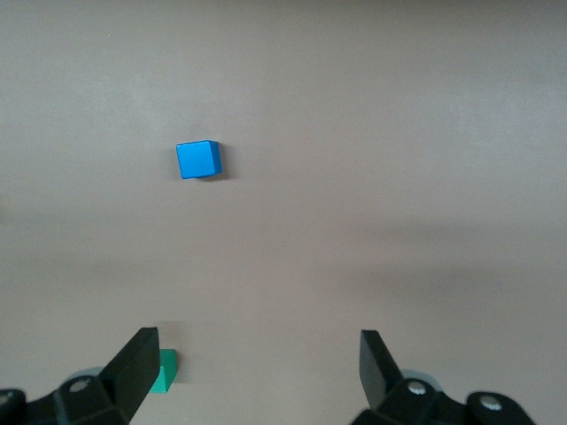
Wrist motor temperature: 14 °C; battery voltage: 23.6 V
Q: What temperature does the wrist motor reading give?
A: The wrist motor temperature is 14 °C.
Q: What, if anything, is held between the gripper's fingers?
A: Nothing is held between the gripper's fingers.
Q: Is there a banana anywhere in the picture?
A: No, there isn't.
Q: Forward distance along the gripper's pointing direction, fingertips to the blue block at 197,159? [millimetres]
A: 335 millimetres
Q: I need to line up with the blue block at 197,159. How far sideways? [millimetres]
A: 111 millimetres left
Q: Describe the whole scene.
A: A plain, pale greyish-beige surface fills most of the view, with a bright blue block resting on it in the upper left. Two black gripper fingers reach in from the bottom corners, and a teal-green block is partly hidden behind the left one.
